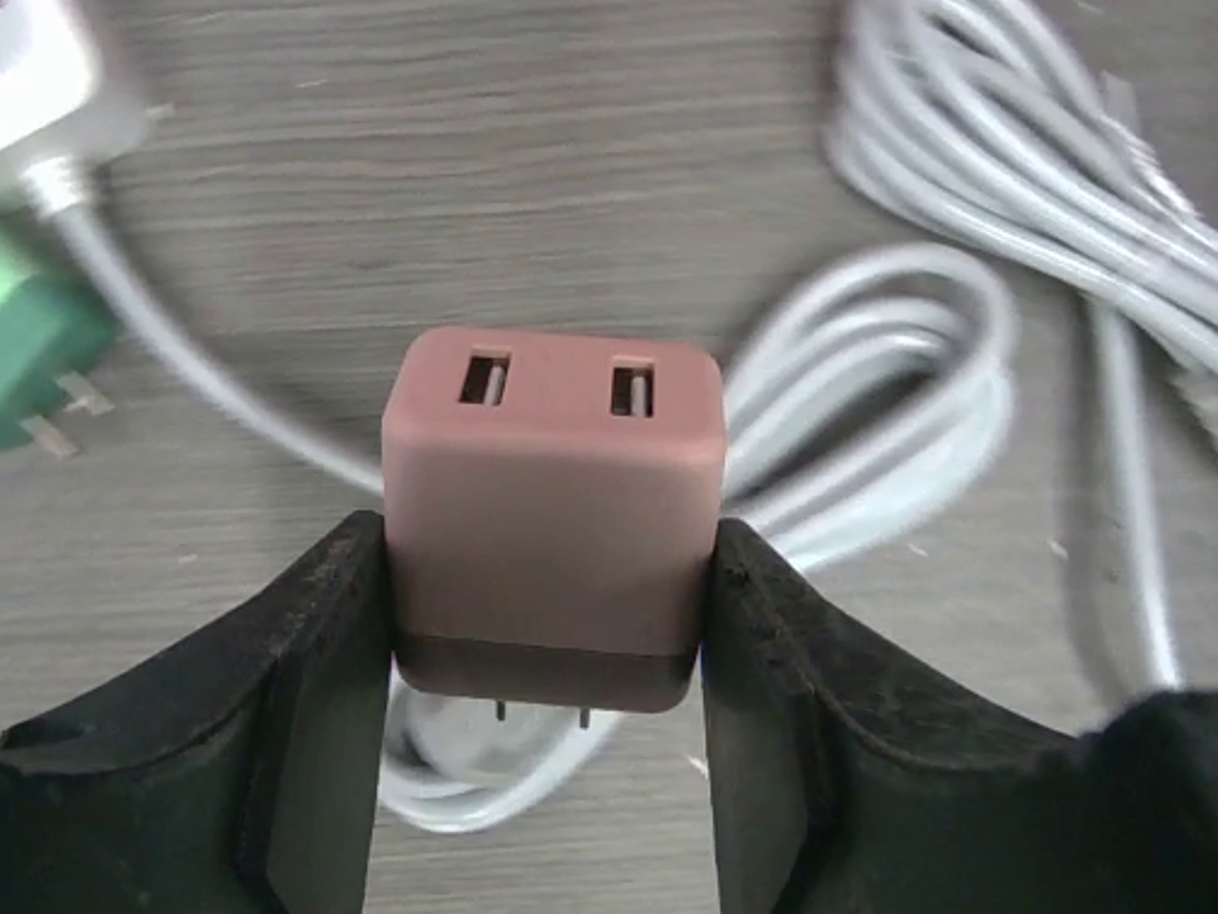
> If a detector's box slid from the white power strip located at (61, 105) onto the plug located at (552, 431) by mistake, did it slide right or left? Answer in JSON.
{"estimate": "right"}
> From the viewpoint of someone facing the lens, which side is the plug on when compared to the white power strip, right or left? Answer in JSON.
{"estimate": "left"}
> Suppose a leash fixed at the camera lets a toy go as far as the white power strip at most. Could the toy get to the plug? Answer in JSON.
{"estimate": "yes"}
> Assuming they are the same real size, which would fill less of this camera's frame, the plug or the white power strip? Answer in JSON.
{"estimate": "the white power strip"}
